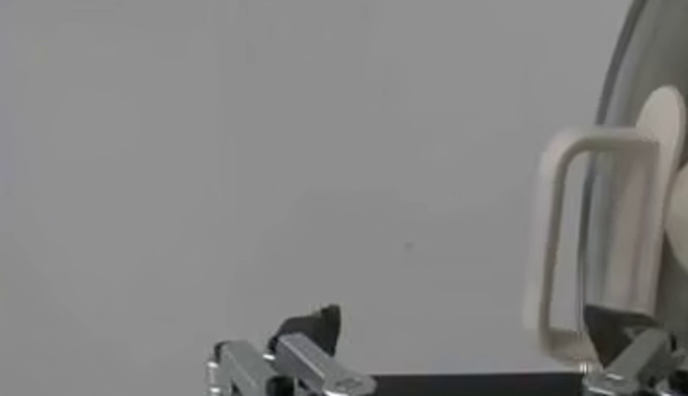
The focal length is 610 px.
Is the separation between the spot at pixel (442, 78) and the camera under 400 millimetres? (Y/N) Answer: N
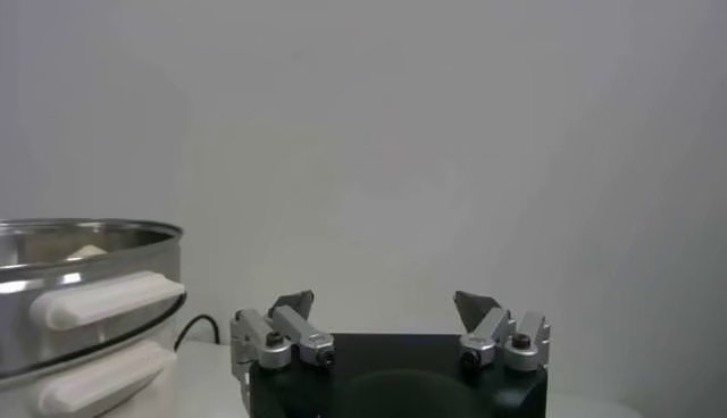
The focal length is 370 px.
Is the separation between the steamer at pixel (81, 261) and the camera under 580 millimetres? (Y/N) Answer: Y
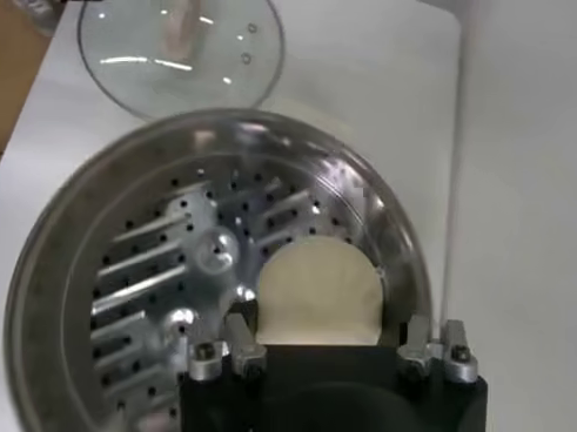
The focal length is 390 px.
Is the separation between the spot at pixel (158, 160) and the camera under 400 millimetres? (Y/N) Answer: Y
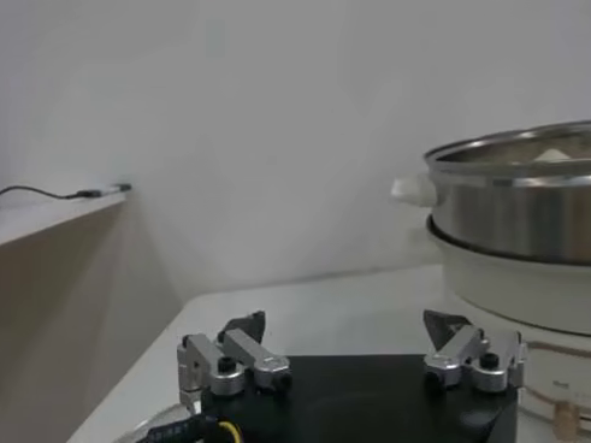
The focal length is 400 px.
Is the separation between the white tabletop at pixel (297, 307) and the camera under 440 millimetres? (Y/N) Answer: N
